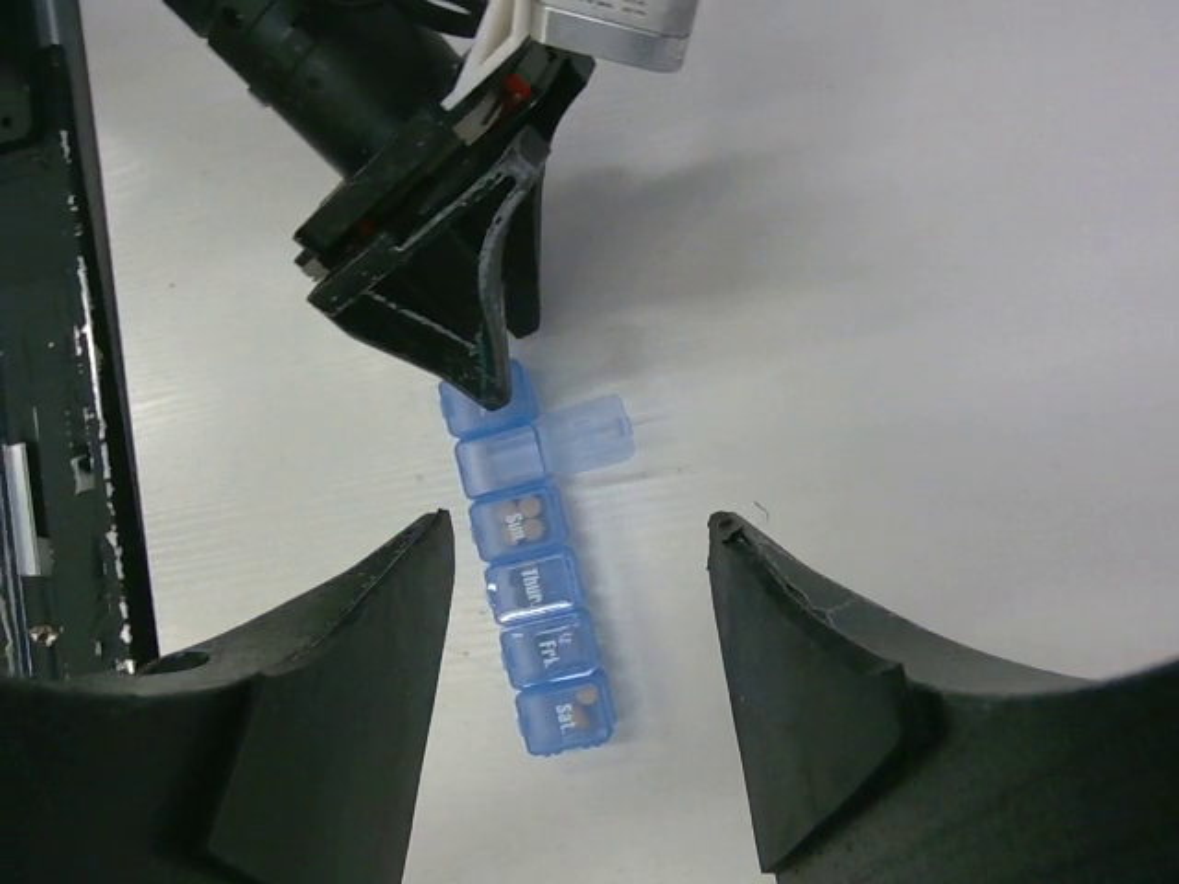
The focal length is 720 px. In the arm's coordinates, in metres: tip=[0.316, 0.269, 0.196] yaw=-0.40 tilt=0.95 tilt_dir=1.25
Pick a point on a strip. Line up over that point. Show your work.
Strip: at (536, 590)
Spot straight below the gripper: (628, 502)
Error right in the image ≈ -0.039 m
Error up in the image ≈ -0.037 m
Image right, in the arm's axes = (cos(yaw), sin(yaw)) = (cos(-0.40), sin(-0.40)) = (0.921, -0.389)
Image up, in the arm's axes = (-sin(yaw), cos(yaw)) = (0.389, 0.921)
Move = error right · image right + error up · image up = -0.039 · (0.921, -0.389) + (-0.037) · (0.389, 0.921) = (-0.050, -0.019) m
Target = tip + move = (0.316, 0.269) + (-0.050, -0.019) = (0.266, 0.250) m
Distance to move = √((-0.050)² + (-0.019)²) = 0.053 m
Lined up before moving (within 0.02 m)? 0.053 ≥ 0.02, so no
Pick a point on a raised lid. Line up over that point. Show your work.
Raised lid: at (594, 433)
Spot straight below the gripper: (628, 502)
Error right in the image ≈ -0.015 m
Error up in the image ≈ 0.031 m
Image right, in the arm's axes = (cos(yaw), sin(yaw)) = (cos(-0.40), sin(-0.40)) = (0.921, -0.389)
Image up, in the arm's axes = (-sin(yaw), cos(yaw)) = (0.389, 0.921)
Move = error right · image right + error up · image up = -0.015 · (0.921, -0.389) + 0.031 · (0.389, 0.921) = (-0.002, 0.034) m
Target = tip + move = (0.316, 0.269) + (-0.002, 0.034) = (0.314, 0.303) m
Distance to move = √((-0.002)² + 0.034²) = 0.034 m
Lined up before moving (within 0.02 m)? 0.034 ≥ 0.02, so no
